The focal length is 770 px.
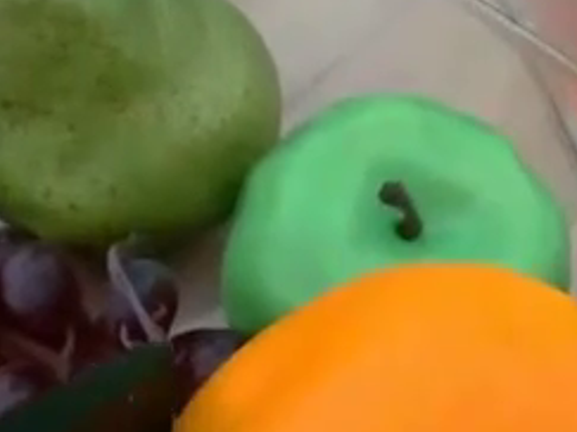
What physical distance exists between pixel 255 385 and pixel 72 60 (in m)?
0.086

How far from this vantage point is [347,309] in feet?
0.298

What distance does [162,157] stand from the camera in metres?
0.164

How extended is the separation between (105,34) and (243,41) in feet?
0.126

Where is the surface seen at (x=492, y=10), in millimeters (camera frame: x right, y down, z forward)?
(75, -75, 275)

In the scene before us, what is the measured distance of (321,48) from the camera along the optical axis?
10.28 inches

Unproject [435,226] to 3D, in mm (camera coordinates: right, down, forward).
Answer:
(29, 2, 148)

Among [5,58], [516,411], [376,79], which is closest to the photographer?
[516,411]

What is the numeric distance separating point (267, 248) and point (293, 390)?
62mm

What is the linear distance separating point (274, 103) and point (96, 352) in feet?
0.223

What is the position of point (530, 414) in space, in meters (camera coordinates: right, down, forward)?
(0.026, 0.021, 0.079)

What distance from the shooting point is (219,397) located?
93 millimetres

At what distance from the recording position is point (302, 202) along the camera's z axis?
14.7 centimetres

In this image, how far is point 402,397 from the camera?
81mm

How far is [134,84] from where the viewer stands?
0.158 meters

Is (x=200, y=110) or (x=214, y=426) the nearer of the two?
(x=214, y=426)

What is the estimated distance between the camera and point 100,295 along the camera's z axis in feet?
0.542

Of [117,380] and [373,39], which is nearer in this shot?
[117,380]

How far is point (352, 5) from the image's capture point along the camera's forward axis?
0.271 meters

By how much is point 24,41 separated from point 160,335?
0.062m

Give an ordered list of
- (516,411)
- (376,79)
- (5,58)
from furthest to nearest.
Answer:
(376,79), (5,58), (516,411)

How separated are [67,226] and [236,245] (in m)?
0.041

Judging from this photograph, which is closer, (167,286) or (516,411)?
(516,411)
